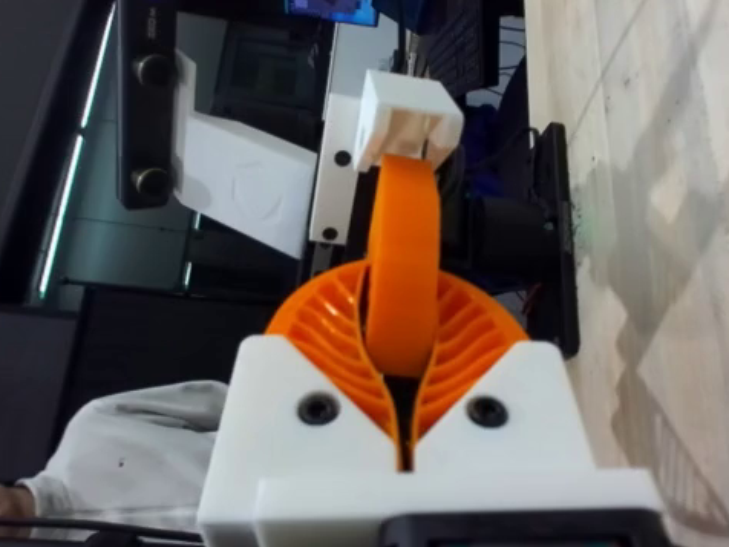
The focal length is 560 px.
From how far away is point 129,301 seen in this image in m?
1.736

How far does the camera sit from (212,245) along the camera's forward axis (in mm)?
3354

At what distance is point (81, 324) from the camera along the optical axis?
1.694 meters

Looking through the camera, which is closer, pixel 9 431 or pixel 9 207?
pixel 9 431

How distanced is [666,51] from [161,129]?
0.296 metres

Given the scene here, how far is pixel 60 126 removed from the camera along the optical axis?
253.1 cm

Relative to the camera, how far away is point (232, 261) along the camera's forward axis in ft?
10.987

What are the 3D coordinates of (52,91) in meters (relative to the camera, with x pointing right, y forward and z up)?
(-1.313, 2.408, 0.771)

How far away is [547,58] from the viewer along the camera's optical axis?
1.666ft

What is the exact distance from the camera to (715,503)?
24.3 cm

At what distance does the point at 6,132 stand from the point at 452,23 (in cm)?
211.8

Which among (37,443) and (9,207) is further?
(9,207)

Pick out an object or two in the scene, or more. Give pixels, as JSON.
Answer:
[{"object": "wedge", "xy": [405, 259]}]

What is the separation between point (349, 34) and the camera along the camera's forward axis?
257.3 cm

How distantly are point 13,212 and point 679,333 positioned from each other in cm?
246.9

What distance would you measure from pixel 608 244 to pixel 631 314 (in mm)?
56

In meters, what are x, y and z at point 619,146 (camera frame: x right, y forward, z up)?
(0.168, 0.362, 0.084)

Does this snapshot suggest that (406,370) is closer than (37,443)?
Yes
